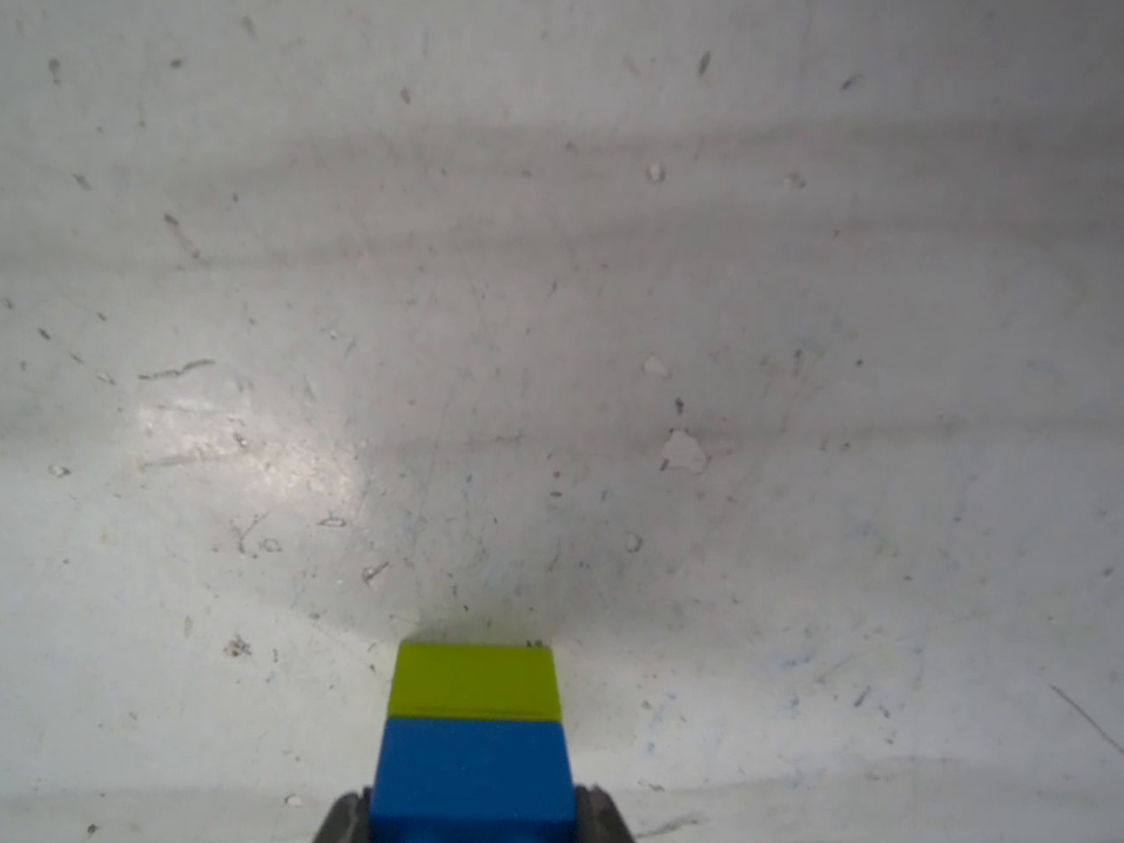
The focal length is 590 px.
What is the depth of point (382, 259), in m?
0.093
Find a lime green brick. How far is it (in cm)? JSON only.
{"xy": [476, 685], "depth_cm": 10.8}
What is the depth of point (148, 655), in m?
0.122
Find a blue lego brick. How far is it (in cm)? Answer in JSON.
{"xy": [472, 835], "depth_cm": 8.5}
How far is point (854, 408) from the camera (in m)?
0.099
